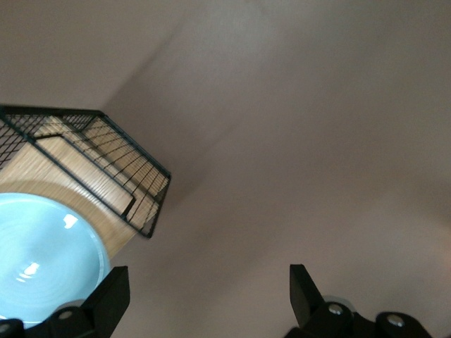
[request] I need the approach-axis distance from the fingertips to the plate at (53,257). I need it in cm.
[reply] 14.6 centimetres
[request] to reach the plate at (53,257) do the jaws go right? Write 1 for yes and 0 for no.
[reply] 0
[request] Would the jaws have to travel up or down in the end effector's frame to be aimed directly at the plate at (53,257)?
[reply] down
